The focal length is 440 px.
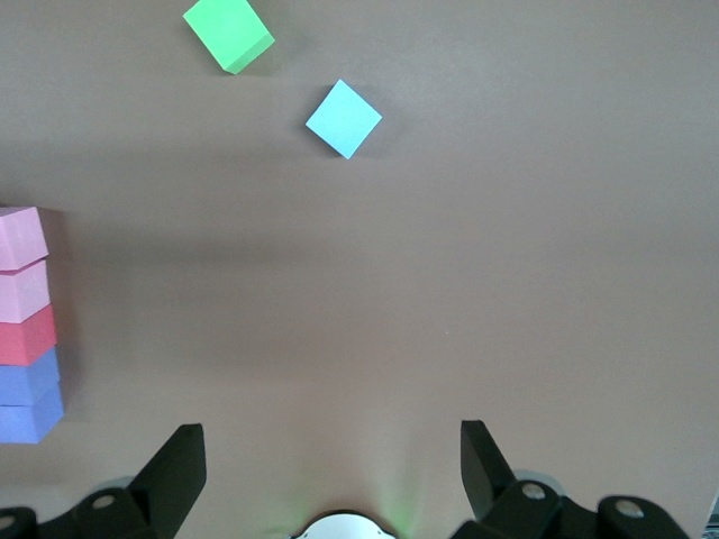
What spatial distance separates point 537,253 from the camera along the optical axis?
59.8 centimetres

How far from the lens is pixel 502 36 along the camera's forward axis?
1.656ft

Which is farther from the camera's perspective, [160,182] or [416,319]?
[416,319]

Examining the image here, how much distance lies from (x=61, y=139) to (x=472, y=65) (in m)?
0.496

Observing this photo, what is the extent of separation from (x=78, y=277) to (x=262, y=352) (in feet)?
0.855

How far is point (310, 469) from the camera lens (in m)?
0.697

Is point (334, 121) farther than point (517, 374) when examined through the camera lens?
No

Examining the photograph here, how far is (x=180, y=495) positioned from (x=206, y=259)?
47.4 centimetres

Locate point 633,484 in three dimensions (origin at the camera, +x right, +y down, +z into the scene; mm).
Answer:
(474, 373, 752)

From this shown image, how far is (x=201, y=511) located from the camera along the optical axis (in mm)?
711

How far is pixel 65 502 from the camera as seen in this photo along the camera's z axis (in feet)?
2.253

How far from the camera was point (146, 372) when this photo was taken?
0.620 meters

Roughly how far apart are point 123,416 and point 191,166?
1.280 feet

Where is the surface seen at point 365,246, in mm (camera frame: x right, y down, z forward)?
(5, -33, 578)

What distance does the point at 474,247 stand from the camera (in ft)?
1.932

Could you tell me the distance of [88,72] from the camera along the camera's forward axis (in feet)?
1.605

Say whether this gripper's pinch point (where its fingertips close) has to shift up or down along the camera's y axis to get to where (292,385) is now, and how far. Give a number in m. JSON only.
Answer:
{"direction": "down", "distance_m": 0.109}

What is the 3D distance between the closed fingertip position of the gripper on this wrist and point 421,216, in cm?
43.6

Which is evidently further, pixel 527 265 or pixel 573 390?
pixel 573 390

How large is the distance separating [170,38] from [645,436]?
0.903 meters

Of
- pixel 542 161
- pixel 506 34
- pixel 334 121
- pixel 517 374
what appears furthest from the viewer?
pixel 517 374

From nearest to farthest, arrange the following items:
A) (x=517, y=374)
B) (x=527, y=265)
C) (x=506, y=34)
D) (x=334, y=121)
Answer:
(x=334, y=121) → (x=506, y=34) → (x=527, y=265) → (x=517, y=374)

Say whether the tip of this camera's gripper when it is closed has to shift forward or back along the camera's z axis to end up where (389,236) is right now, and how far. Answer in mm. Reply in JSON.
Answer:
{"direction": "forward", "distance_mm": 412}

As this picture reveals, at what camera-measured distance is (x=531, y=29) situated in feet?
1.654

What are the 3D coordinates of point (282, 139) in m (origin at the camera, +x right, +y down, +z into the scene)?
(-0.096, -0.160, 0.527)

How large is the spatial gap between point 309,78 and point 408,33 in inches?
4.92

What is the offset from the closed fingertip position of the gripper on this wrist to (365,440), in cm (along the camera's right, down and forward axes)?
(1.7, 20.8, 52.0)
